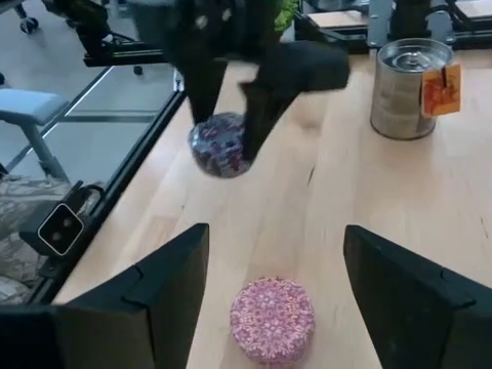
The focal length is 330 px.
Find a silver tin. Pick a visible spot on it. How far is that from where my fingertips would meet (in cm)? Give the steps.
Where the fingertips would meet: pixel (281, 240), depth ≈ 10.9 cm
Silver tin: pixel (410, 55), depth ≈ 35.4 cm
Ahead = object depth - fingertip depth = 35.4 - 10.9 = 24.5 cm
Right of the fingertips ≈ 16.2 cm
Down from the fingertips ≈ -15.5 cm
Total distance = √(ahead² + right² + down²) = √(24.5² + 16.2² + (-15.5)²) = 33.2 cm
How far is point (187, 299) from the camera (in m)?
0.081
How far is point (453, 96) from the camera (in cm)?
33.7
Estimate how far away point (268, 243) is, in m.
0.328
